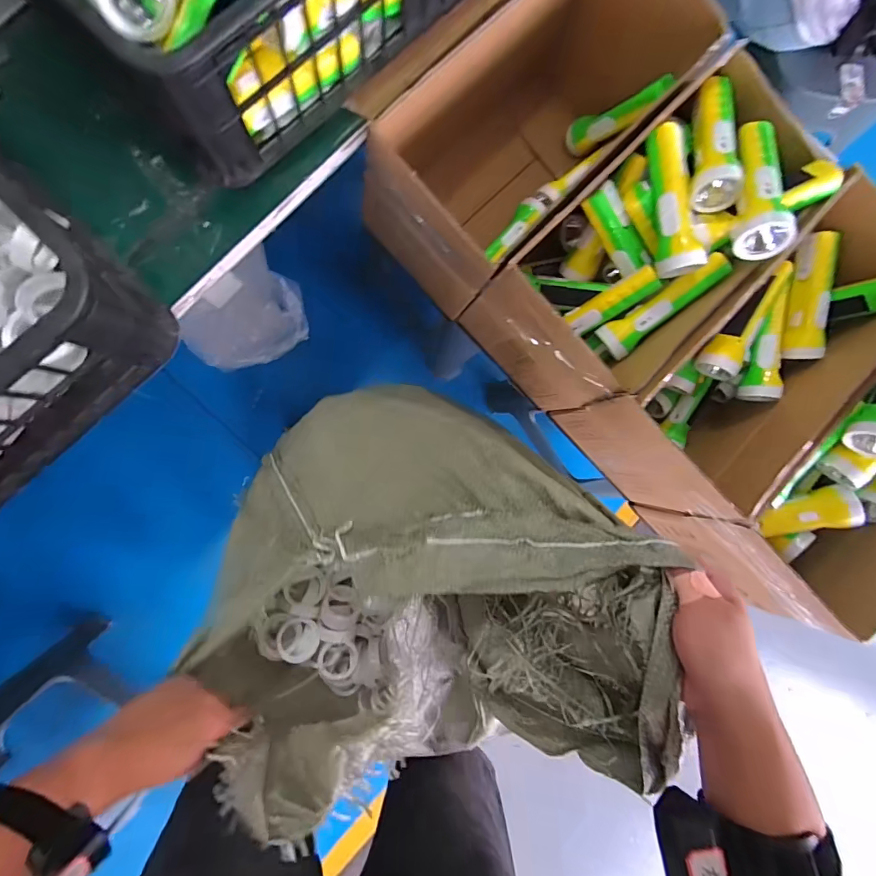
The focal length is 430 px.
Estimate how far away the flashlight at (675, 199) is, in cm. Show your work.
Opposite edges: (669, 120), (681, 276)
Actual size ≈ 18.8 cm
Size in the image = √((681 − 669)² + (276 − 120)²) = 156 px
Distance = focal length × actual size ÷ size in the image = 430 × 18.8 ÷ 156 = 51.8 cm
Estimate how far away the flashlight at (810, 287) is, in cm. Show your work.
Opposite edges: (819, 231), (801, 360)
Actual size ≈ 17.9 cm
Size in the image = √((819 − 801)² + (360 − 231)²) = 130 px
Distance = focal length × actual size ÷ size in the image = 430 × 17.9 ÷ 130 = 59.2 cm
